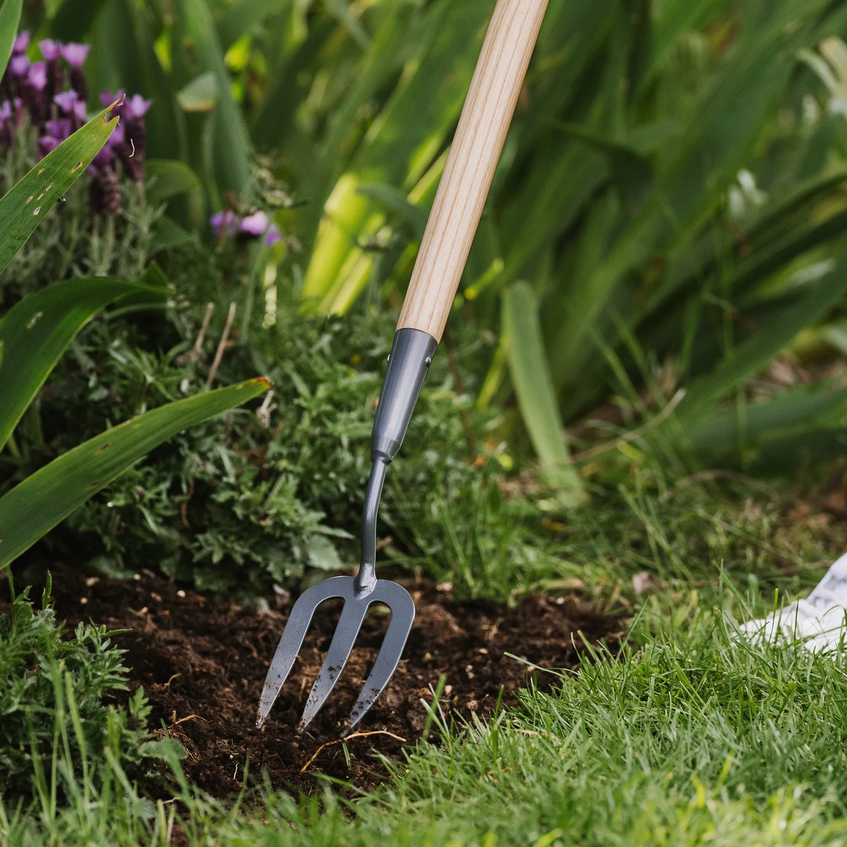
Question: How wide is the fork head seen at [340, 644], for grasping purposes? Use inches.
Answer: 2.8 inches

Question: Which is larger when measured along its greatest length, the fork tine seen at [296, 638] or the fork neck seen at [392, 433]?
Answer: the fork neck

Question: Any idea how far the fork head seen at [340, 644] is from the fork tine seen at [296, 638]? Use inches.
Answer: 1.2 inches

